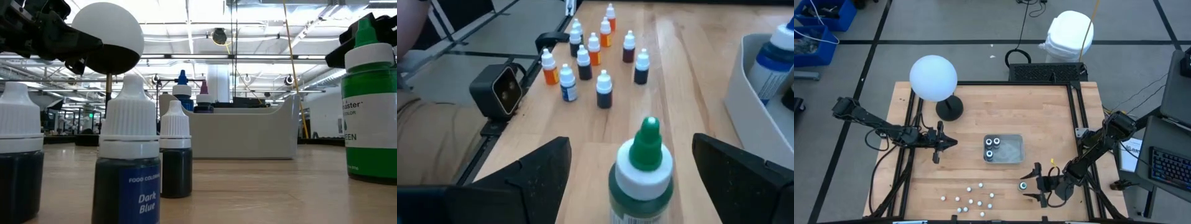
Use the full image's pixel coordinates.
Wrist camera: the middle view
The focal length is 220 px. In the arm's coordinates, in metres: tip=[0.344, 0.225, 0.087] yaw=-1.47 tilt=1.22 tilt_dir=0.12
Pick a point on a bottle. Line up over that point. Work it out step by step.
Bottle: at (644, 170)
Where the gripper would land: (633, 140)
Gap right in the image ≈ 0.004 m
Gap up in the image ≈ -0.018 m
Image right, in the arm's axes = (cos(yaw), sin(yaw)) = (cos(-1.47), sin(-1.47)) = (0.101, -0.995)
Image up, in the arm's axes = (-sin(yaw), cos(yaw)) = (0.995, 0.101)
Move = gap right × image right + gap up × image up = 0.004 × (0.101, -0.995) + (-0.018) × (0.995, 0.101) = (-0.018, -0.006) m
Target = tip + move = (0.344, 0.225) + (-0.018, -0.006) = (0.326, 0.219) m
Length of the move = √((-0.018)² + (-0.006)²) = 0.019 m
Lined up to begin with (within 0.02 m)? 0.019 < 0.02, so yes
